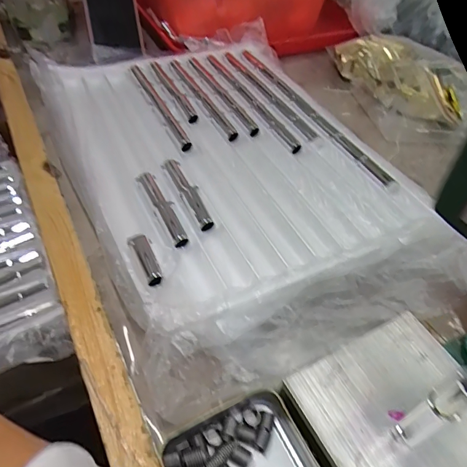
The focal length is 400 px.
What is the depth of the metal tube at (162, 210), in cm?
38.8
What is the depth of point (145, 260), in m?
0.336
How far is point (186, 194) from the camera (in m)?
0.401
